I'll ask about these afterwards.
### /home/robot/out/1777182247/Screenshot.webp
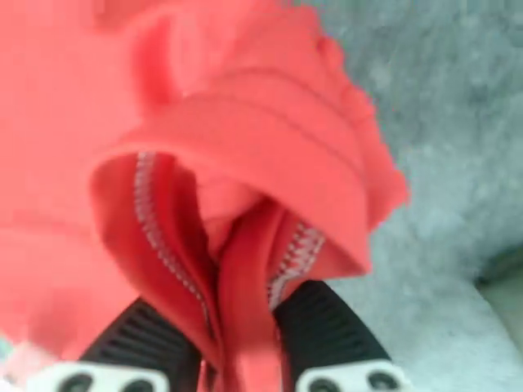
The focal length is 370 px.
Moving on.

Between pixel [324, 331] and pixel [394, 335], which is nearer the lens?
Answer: pixel [324, 331]
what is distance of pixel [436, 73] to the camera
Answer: 0.12m
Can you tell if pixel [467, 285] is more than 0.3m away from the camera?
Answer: nope
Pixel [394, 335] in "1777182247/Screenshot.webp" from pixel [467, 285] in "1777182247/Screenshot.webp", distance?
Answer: 0.05m
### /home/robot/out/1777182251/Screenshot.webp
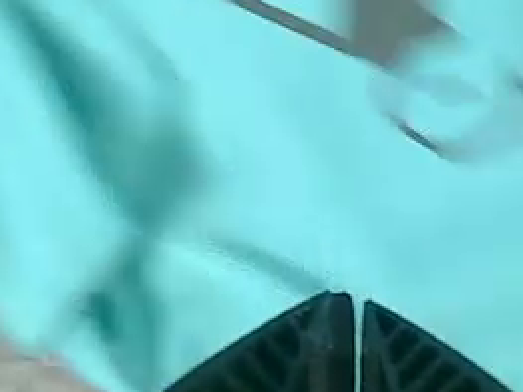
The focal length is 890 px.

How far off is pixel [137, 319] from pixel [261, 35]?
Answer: 0.07m
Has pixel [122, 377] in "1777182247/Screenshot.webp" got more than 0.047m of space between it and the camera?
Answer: yep
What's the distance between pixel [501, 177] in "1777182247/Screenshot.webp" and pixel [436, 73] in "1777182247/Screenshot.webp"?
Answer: 0.05m
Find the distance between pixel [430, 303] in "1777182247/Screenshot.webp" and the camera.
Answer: 0.19m
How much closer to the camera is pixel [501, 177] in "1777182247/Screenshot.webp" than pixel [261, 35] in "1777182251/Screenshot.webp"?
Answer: 0.04m
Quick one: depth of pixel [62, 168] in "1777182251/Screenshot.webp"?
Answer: 0.21m
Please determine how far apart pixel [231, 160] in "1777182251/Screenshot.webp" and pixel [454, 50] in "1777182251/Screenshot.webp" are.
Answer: 0.05m
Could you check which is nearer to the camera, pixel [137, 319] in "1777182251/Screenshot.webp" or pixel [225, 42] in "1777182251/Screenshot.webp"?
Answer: pixel [225, 42] in "1777182251/Screenshot.webp"
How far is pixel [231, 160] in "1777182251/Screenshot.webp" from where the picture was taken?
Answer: 0.20m
